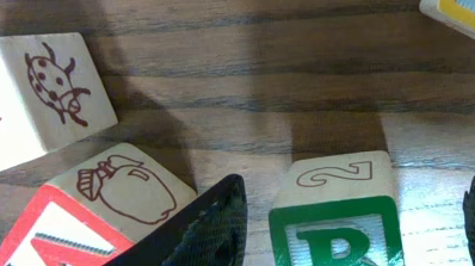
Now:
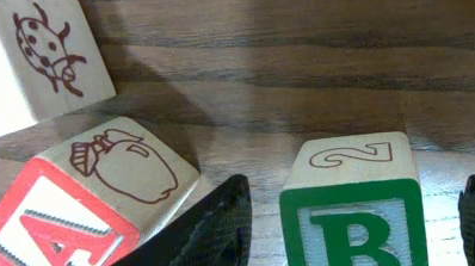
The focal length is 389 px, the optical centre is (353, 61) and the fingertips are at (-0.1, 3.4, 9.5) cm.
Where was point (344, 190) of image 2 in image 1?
[327, 208]
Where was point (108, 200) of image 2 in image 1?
[111, 223]
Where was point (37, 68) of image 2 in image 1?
[46, 102]
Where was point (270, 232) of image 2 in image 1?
[263, 247]
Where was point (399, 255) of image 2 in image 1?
out of view
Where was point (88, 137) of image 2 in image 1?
[93, 164]
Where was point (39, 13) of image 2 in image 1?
[48, 51]
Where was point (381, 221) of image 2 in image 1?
[361, 235]
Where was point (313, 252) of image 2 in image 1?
[300, 265]
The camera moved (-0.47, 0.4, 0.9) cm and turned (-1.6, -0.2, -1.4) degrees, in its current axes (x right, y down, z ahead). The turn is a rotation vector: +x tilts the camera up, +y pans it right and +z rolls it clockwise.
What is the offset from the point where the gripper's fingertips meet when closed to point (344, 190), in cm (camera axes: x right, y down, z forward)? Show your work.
Same point in image 1: (327, 208)
Lens distortion: small
With the camera's turn undone = (327, 208) rotated by (1.6, 0.2, 1.4) degrees = (325, 195)
Shift in x = 325 - 344 = -19 px
Pixels from centre = 325 - 353 = -28 px
Depth = (focal length × move right - pixels from centre × move ahead) / shift = (389 × (-0.47) - (-28) × 0.9) / (-19) = (-182.83 - (-25.2)) / (-19) = -157.63 / (-19) = 8.3 cm
Right of the camera = (x - centre x) × depth / focal length = (344 - 353) × 8.3 / 389 = -0.2 cm
Down from the camera = (y - centre y) × depth / focal length = (190 - 61) × 8.3 / 389 = 2.8 cm
Offset = (right, down, depth) - fingertips = (-0.2, 2.8, 8.3) - (-0.1, 3.4, 9.5) = (-0.1, -0.6, -1.2) cm
Between the fingers? maybe
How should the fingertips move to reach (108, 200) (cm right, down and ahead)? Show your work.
Same point in image 1: (111, 223)
Lens distortion: small
With the camera's turn undone = (111, 223) rotated by (1.6, 0.2, 1.4) degrees = (112, 204)
Shift in x = 112 - 108 = 4 px, too small to triangulate
Depth by eye ≈ 8.4 cm
Right of the camera = (x - centre x) × depth / focal length = (108 - 353) × 8.4 / 389 = -5.3 cm
Down from the camera = (y - centre y) × depth / focal length = (200 - 61) × 8.4 / 389 = 3.0 cm
Offset = (right, down, depth) - fingertips = (-5.3, 3.0, 8.4) - (-0.1, 3.4, 9.5) = (-5.2, -0.4, -1.1) cm
Between the fingers? no
